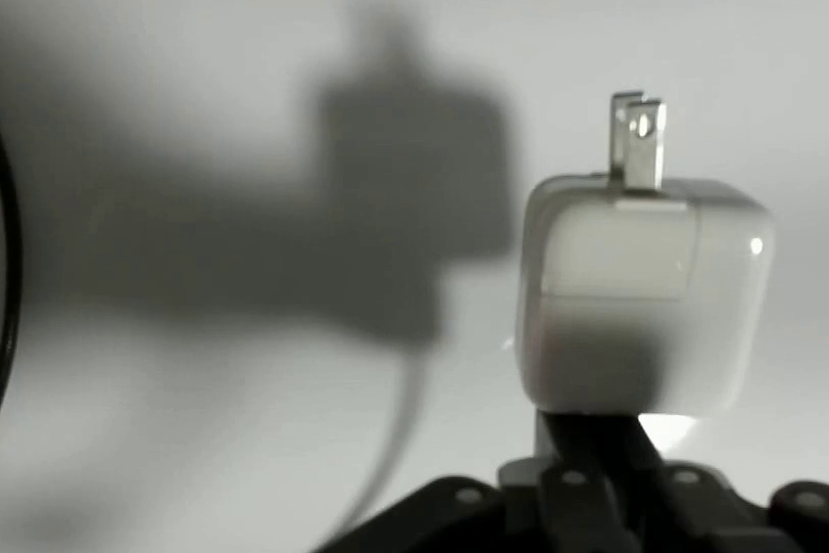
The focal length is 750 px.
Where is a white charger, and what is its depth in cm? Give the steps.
Position in the image: (645, 244)
Edges: (637, 413), (656, 99)
Apparent span = sqrt((656 - 637)^2 + (413 - 99)^2) = 315 px
True span ≈ 5.9 cm
Distance = focal length * true span / apparent span = 750 * 5.9 / 315 = 14.0 cm
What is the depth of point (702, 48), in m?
0.222
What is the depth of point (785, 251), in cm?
24.4
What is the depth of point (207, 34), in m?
0.193
